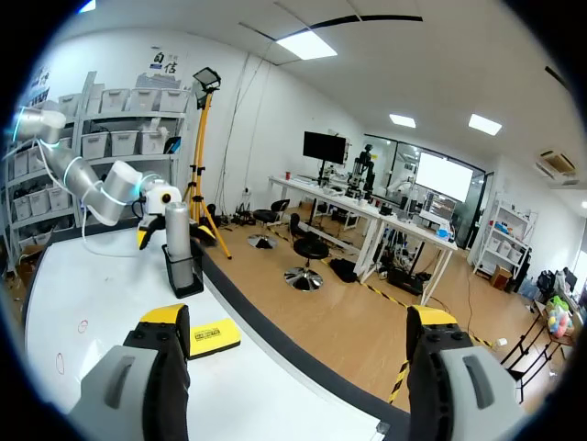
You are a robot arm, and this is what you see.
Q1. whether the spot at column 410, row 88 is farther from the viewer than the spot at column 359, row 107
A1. nope

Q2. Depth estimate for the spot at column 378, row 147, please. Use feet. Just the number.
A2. 16.8

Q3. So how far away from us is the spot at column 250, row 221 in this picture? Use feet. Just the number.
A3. 9.4

